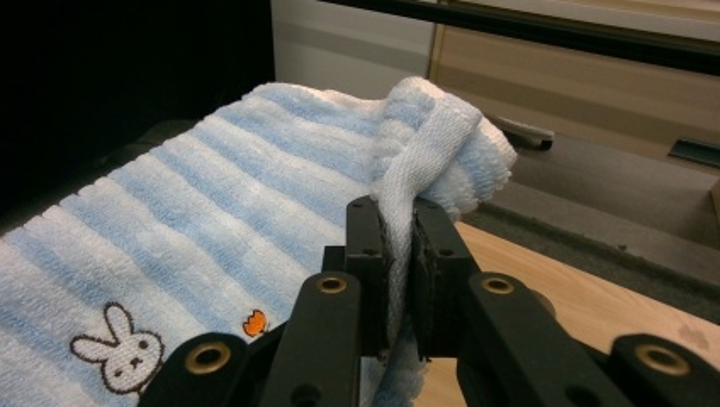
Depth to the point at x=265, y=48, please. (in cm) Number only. 135.6
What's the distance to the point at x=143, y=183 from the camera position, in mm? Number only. 135
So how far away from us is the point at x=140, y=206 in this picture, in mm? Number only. 128
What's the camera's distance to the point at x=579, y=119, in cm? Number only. 120.0
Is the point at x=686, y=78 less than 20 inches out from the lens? No.
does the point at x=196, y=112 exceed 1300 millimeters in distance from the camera Yes.
